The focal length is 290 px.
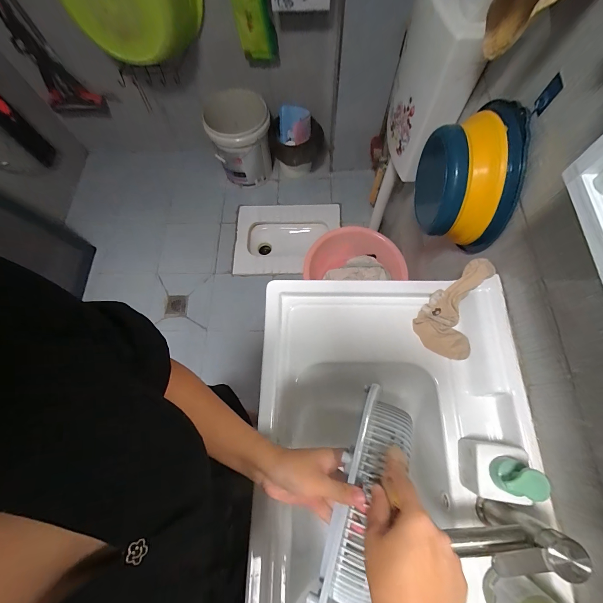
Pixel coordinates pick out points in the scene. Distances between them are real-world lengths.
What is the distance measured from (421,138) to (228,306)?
1.04 m

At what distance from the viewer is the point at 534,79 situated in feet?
1.54

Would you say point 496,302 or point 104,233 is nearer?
point 496,302

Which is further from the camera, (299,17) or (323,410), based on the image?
(299,17)

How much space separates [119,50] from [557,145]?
1.42 meters

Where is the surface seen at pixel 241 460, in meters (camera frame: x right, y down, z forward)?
(-0.069, 0.183, 0.336)

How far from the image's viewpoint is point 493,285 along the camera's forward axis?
1.825 ft

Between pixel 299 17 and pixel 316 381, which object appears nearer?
pixel 316 381

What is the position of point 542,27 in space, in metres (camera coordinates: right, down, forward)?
(0.395, -0.449, 0.479)

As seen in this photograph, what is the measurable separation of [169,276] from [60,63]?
1.01 m

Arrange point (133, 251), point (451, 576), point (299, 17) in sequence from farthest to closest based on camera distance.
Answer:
point (133, 251), point (299, 17), point (451, 576)

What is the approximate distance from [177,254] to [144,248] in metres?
0.18

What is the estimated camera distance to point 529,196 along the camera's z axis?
490 mm

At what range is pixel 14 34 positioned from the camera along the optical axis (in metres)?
1.15

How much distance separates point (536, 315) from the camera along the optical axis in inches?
19.04

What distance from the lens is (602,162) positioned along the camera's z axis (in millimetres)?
263

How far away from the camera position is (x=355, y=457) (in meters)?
0.35

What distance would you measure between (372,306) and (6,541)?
1.846 ft

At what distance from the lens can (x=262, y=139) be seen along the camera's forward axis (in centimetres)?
138.3

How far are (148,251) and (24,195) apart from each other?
22.76 inches

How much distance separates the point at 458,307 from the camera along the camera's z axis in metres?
0.58

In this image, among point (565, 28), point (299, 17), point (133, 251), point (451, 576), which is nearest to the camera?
point (451, 576)

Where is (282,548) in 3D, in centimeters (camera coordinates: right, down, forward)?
(-3.0, 40.2, 47.5)
